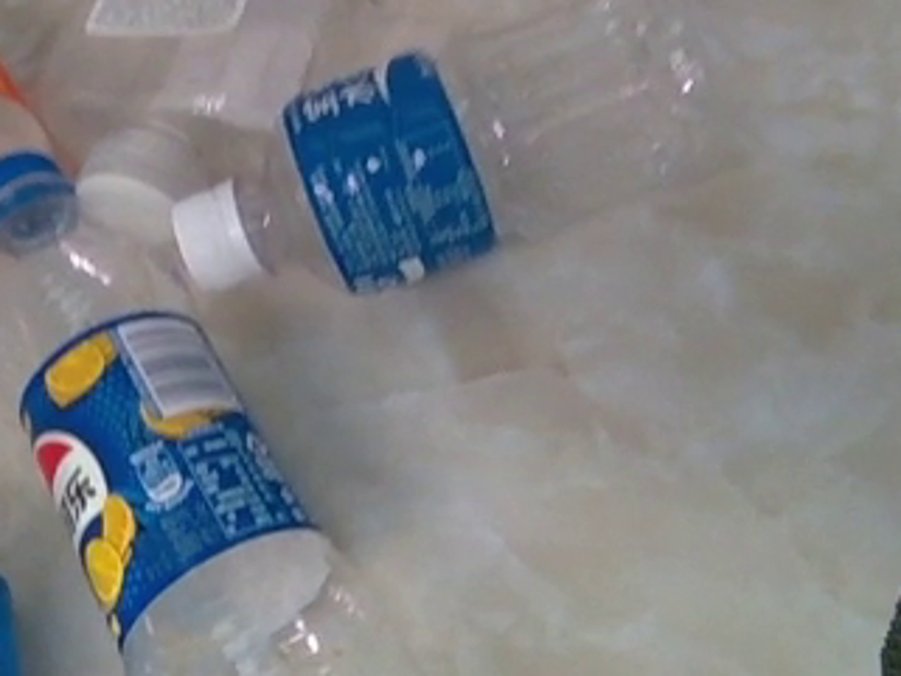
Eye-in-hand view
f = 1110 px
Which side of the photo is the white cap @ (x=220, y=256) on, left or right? left
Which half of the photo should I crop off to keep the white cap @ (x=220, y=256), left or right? right
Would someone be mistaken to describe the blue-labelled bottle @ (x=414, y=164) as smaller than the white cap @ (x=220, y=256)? yes
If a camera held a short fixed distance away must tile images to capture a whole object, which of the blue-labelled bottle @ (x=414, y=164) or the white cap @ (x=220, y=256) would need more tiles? the blue-labelled bottle
